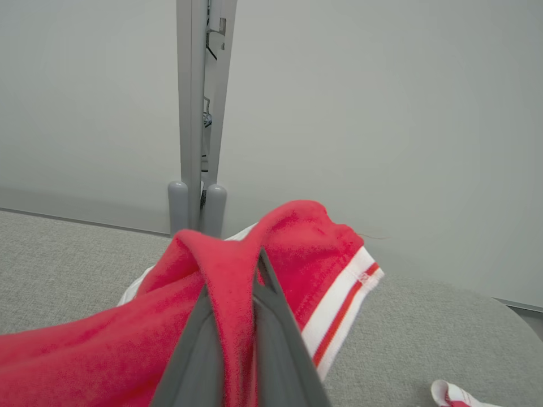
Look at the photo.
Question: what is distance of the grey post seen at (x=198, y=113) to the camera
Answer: Looks like 42.2 centimeters.

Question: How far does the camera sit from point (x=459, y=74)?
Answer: It's 37.6 centimeters away.

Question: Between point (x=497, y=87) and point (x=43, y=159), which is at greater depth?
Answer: Point (x=43, y=159), it's more distant.

